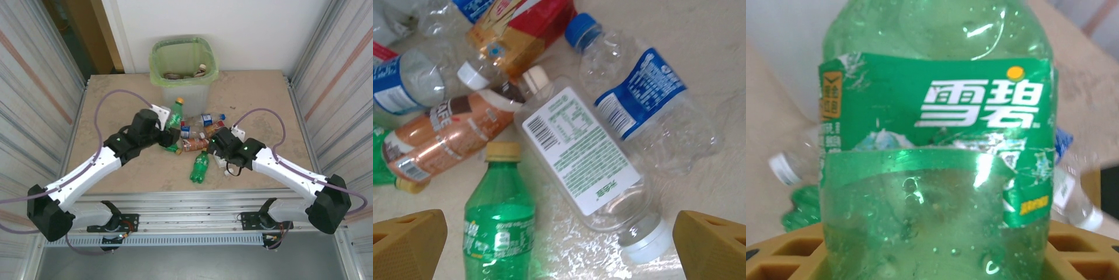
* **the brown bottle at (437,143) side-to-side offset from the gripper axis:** 0.107 meters to the left.
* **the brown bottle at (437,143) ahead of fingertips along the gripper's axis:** 0.105 meters.
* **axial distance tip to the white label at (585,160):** 0.085 meters.
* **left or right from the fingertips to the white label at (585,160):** Right.
